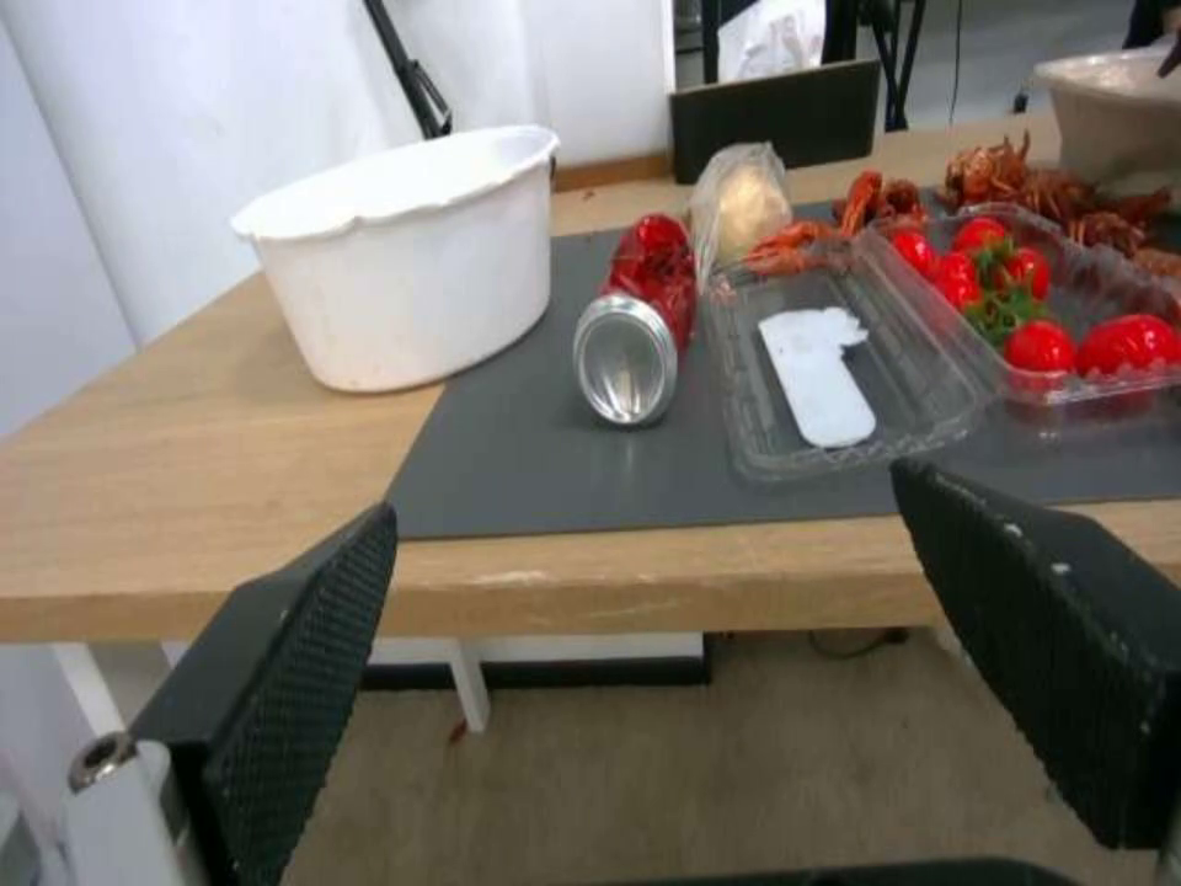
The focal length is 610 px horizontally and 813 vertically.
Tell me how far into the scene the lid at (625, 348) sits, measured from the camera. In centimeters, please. 30.9
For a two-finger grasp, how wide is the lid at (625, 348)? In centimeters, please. 5.4
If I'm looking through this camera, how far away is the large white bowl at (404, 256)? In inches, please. 14.2
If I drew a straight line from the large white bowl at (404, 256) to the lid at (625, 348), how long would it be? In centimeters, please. 14.8
